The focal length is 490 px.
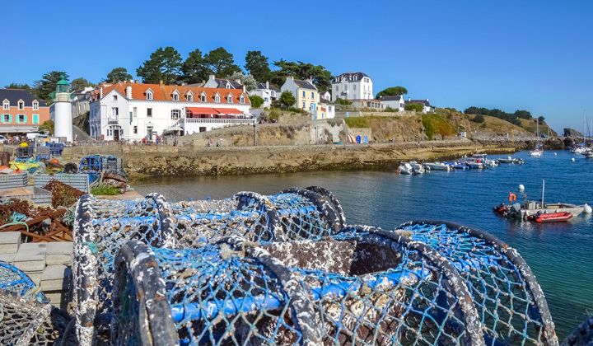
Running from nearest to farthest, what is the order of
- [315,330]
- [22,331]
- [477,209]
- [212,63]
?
1. [315,330]
2. [22,331]
3. [477,209]
4. [212,63]

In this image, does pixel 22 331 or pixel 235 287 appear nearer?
pixel 235 287

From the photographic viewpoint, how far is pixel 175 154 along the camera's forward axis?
43.2 m

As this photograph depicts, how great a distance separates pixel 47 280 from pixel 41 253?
92 cm

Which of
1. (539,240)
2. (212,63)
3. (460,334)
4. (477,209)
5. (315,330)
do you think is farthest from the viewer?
(212,63)

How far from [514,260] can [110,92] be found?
46946mm

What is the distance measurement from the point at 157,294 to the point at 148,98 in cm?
4758

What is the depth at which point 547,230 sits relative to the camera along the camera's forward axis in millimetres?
22766

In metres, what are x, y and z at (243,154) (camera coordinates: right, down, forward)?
(-4.94, -1.72, 46.00)

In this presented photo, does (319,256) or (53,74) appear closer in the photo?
(319,256)

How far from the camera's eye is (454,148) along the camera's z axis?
7188 centimetres

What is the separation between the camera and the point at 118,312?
3.96 metres

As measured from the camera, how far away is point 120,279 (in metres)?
3.84

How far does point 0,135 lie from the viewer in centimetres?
4697

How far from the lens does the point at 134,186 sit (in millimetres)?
33938

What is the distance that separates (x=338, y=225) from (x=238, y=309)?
3.69 meters

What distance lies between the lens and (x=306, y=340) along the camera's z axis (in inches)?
127

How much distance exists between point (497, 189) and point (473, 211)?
33.3ft

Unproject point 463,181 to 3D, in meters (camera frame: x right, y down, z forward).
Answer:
(13.89, 0.72, 41.16)

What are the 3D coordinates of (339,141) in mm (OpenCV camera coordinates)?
(5255, -3853, 60062)

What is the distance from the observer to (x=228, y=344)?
4918mm

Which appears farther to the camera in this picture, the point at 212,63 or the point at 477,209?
the point at 212,63

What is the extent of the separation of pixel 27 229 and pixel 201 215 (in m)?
4.91
